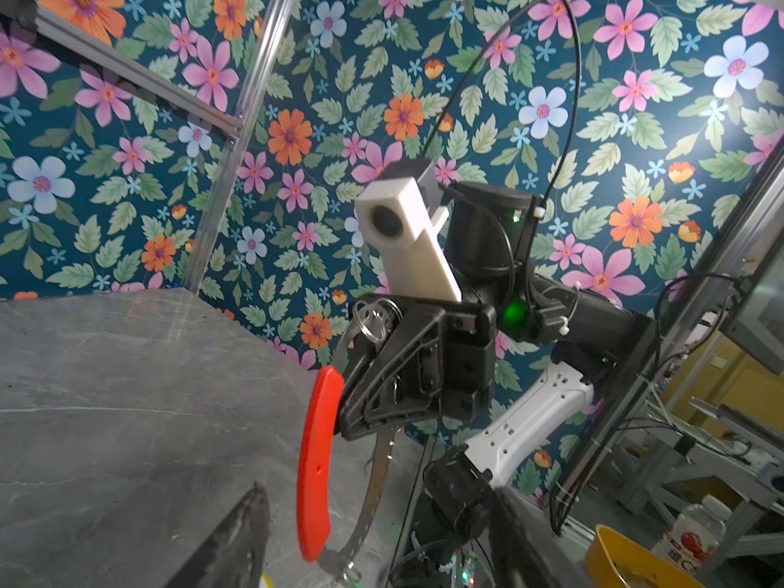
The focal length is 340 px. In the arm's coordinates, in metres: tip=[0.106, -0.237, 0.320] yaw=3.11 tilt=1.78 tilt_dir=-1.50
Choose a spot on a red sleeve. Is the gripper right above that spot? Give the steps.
Red sleeve: at (315, 463)
Where the gripper would land: below the image
Error right in the image: about -0.016 m
Error up in the image: about 0.050 m
Image right, in the arm's axes = (cos(yaw), sin(yaw)) = (cos(3.11), sin(3.11)) = (-1.000, 0.032)
Image up, in the arm's axes = (-sin(yaw), cos(yaw)) = (-0.032, -1.000)
Move = error right * image right + error up * image up = -0.016 * (-1.000, 0.032) + 0.050 * (-0.032, -1.000) = (0.014, -0.051) m
Goal = tip + move = (0.106, -0.237) + (0.014, -0.051) = (0.120, -0.288) m
Distance to move = sqrt(0.014^2 + (-0.051)^2) = 0.053 m
Lined up (within 0.02 m)? 0.053 >= 0.02, so no
